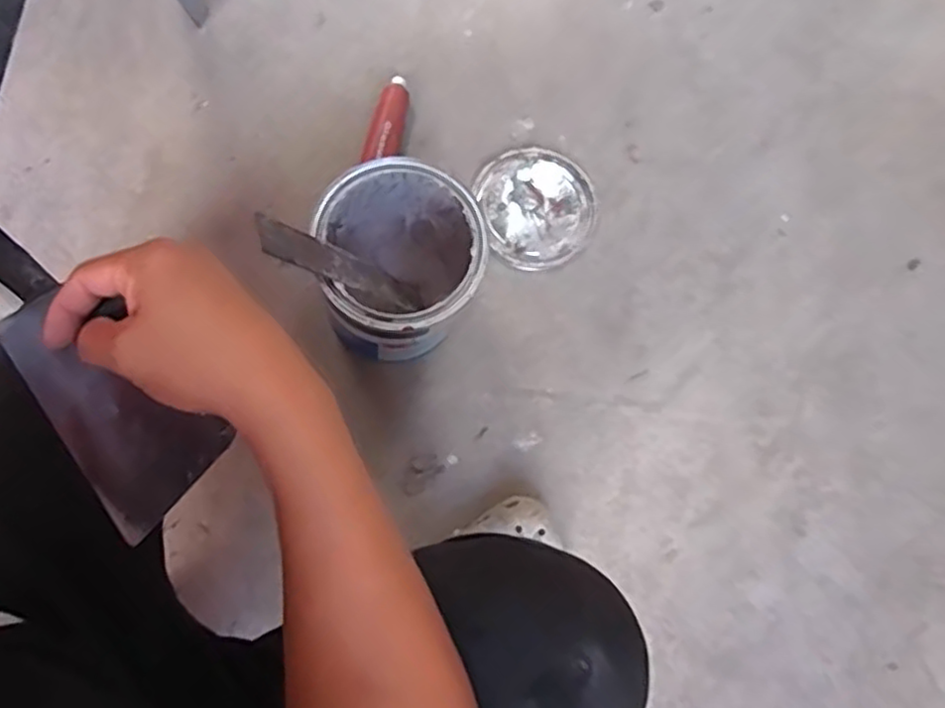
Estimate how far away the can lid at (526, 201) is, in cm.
85.5
